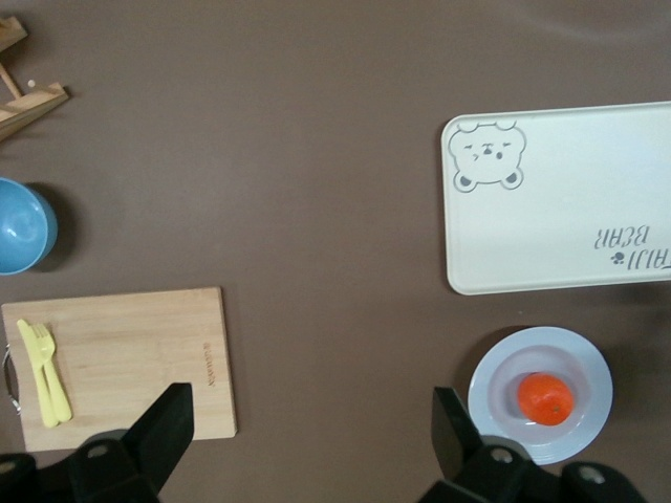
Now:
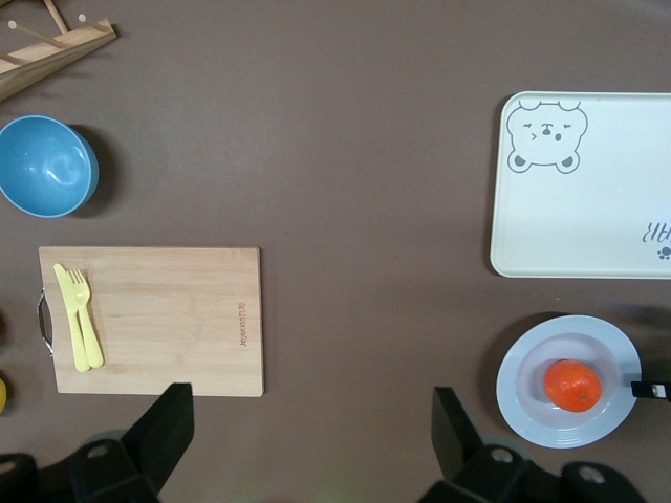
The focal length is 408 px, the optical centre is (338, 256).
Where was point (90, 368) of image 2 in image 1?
[59, 422]
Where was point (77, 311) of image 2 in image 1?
[42, 366]
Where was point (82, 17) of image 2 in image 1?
[31, 82]
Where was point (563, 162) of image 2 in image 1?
[507, 179]
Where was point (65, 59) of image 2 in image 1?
[20, 122]
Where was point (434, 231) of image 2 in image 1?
[390, 255]
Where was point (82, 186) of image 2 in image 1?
[41, 241]
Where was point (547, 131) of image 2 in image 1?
[488, 151]
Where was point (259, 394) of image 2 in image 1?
[231, 435]
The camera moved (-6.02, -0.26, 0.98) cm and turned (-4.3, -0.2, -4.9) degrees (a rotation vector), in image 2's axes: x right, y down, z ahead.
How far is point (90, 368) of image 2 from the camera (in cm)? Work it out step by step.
In image 1: (59, 422)
Lens distortion: small
With the camera's turn undone = (59, 422) rotated by (4.3, 0.2, 4.9) degrees = (56, 364)
Shift in x = 56 - 90 = -34 px
Pixels from centre = 56 - 338 = -282 px
Depth = (focal length * move right - pixels from centre * move ahead) / shift = (408 * (-6.02) - (-282) * 0.98) / (-34) = (-2456.16 - (-276.36)) / (-34) = -2179.8 / (-34) = 64.1 cm
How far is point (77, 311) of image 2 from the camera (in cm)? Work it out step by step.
In image 1: (42, 366)
Lens distortion: small
With the camera's turn undone = (42, 366) rotated by (4.3, 0.2, 4.9) degrees = (42, 309)
Shift in x = 42 - 77 = -35 px
Pixels from centre = 42 - 338 = -296 px
Depth = (focal length * move right - pixels from centre * move ahead) / shift = (408 * (-6.02) - (-296) * 0.98) / (-35) = (-2456.16 - (-290.08)) / (-35) = -2166.08 / (-35) = 61.9 cm
